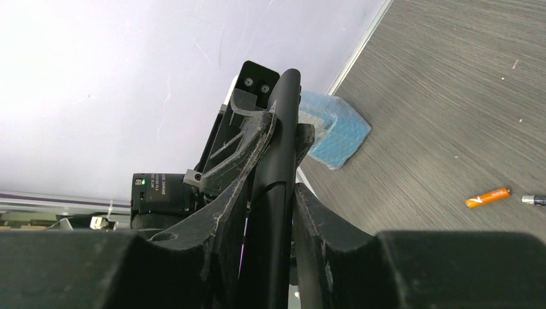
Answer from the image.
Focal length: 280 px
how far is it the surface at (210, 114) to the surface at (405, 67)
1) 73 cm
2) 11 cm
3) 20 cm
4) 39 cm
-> 4
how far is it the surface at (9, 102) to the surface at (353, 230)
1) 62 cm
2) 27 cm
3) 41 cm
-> 1
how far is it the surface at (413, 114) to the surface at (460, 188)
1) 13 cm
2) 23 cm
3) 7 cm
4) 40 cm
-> 1
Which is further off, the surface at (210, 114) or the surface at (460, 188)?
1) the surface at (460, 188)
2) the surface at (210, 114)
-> 2
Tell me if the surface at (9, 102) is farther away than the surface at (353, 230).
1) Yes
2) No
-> 1
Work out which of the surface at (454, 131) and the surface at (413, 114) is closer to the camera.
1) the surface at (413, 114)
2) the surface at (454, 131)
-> 2
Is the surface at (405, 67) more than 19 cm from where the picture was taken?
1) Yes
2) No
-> 1
